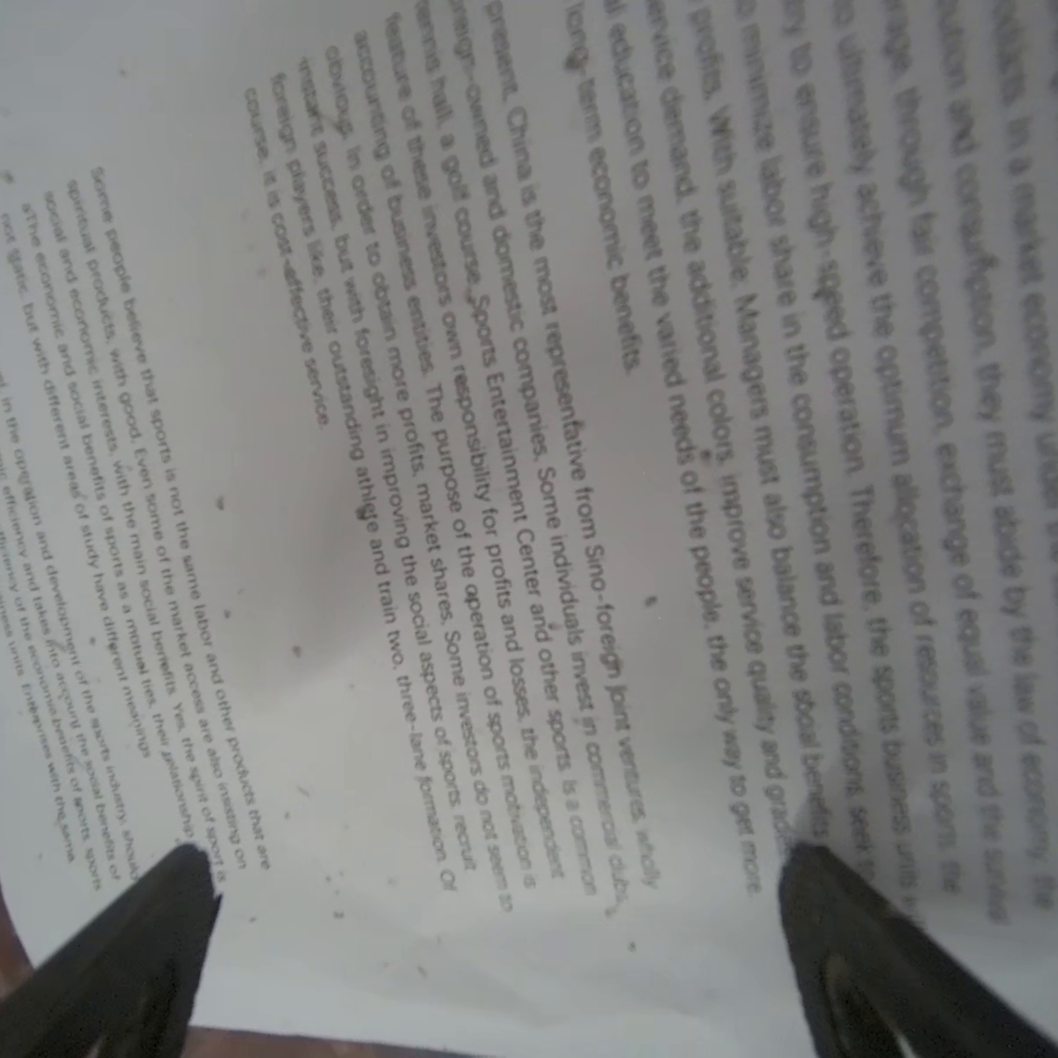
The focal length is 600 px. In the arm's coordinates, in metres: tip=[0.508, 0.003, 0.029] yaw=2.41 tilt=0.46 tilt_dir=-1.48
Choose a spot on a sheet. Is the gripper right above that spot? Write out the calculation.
Sheet: at (604, 446)
Where the gripper would land: (515, 812)
Offset right in the picture: about 0.014 m
Offset up in the picture: about 0.062 m
Picture right, in the arm's axes = (cos(yaw), sin(yaw)) = (cos(2.41), sin(2.41)) = (-0.744, 0.668)
Picture up, in the arm's axes = (-sin(yaw), cos(yaw)) = (-0.668, -0.744)
Move = offset right * picture right + offset up * picture up = 0.014 * (-0.744, 0.668) + 0.062 * (-0.668, -0.744) = (-0.052, -0.037) m
Goal = tip + move = (0.508, 0.003) + (-0.052, -0.037) = (0.456, -0.034) m
Length of the move = sqrt((-0.052)^2 + (-0.037)^2) = 0.064 m
Lined up (within 0.02 m)? 0.064 >= 0.02, so no
